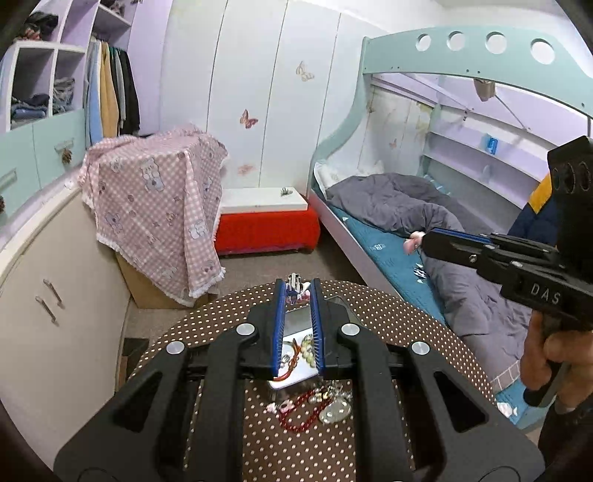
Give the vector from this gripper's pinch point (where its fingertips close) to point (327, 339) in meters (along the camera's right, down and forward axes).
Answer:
(0.011, 0.005, -0.055)

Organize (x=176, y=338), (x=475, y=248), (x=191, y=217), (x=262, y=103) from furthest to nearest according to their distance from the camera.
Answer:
1. (x=262, y=103)
2. (x=191, y=217)
3. (x=176, y=338)
4. (x=475, y=248)

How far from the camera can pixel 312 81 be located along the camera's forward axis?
4.409ft

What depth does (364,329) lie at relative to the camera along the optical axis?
0.251 ft

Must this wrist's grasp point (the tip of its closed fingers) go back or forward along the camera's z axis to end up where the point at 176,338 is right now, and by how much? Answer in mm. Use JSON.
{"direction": "forward", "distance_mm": 148}

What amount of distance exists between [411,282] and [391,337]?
0.648 metres

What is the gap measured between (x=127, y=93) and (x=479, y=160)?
242.7cm

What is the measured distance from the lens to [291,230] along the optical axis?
4.931 ft

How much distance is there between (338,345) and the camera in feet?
0.240

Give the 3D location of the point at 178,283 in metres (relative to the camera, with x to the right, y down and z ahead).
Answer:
(-0.541, 0.243, 0.920)

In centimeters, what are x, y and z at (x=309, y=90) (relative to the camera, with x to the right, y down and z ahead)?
(7.9, -96.0, 137.4)

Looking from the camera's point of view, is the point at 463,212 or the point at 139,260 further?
the point at 463,212

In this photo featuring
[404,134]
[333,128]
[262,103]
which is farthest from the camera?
[404,134]

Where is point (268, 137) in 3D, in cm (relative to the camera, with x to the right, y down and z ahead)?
(-20.1, -63.4, 148.3)

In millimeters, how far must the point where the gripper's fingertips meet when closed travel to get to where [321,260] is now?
1528

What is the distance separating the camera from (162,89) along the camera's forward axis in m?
1.057

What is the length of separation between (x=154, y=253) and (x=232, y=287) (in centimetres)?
56.7

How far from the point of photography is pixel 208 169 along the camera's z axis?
1.119 m

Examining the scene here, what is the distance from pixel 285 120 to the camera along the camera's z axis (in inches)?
57.23

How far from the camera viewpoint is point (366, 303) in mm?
394

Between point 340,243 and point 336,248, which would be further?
point 336,248

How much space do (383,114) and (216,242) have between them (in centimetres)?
159.2

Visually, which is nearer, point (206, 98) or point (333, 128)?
point (206, 98)

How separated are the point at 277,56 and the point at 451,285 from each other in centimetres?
159.2

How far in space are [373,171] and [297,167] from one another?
0.674 meters

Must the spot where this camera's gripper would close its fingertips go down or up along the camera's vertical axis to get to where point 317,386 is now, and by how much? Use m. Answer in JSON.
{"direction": "down", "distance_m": 0.172}

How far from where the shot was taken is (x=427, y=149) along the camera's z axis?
73.87 inches
